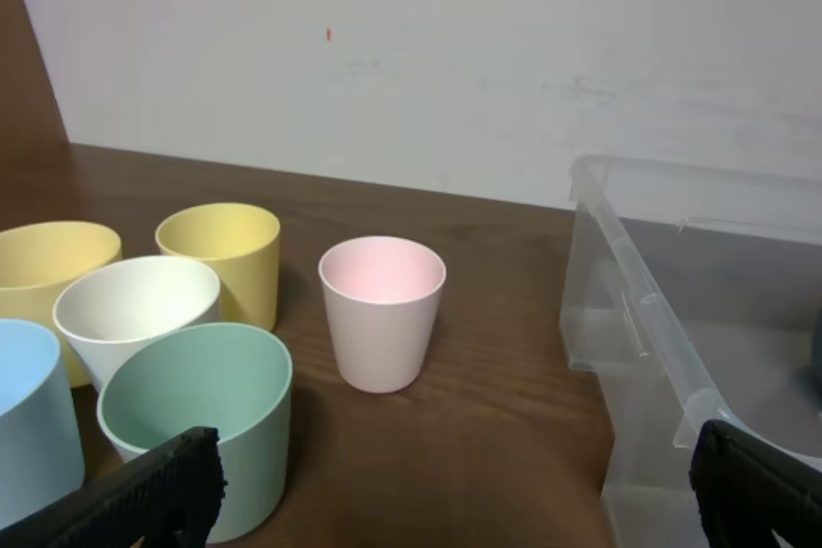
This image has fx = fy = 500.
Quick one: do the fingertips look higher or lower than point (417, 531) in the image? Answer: Higher.
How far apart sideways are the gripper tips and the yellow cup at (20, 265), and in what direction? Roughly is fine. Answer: Left by 0.26 m.
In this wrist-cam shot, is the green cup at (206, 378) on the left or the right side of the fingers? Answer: Left.
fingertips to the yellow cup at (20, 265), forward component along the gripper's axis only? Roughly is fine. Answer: Approx. 0.20 m.
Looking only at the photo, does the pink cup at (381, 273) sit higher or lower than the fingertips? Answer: Higher.
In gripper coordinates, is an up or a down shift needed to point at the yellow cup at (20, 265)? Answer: Down.
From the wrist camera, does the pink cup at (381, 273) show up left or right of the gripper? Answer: Left.
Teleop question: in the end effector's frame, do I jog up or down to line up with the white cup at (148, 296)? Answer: Down.
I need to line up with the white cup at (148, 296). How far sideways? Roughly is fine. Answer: Left by 0.18 m.
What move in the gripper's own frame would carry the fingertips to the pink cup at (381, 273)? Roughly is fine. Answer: Left by 0.05 m / down by 0.08 m / forward by 0.24 m.
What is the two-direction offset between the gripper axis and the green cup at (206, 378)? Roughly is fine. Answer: Left by 0.12 m / down by 0.09 m.
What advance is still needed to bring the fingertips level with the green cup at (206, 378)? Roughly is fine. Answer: Approx. 0.13 m.
